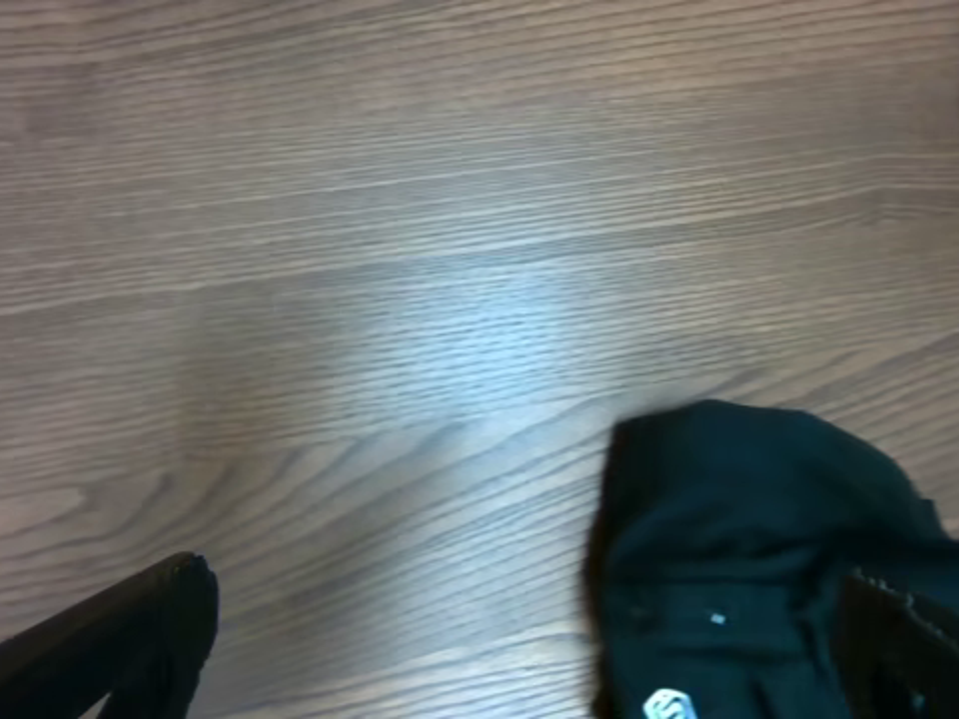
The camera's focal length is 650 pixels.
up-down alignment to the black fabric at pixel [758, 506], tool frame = Down by 14.7 centimeters
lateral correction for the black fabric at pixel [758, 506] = Right
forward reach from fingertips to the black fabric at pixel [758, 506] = 20.3 centimeters
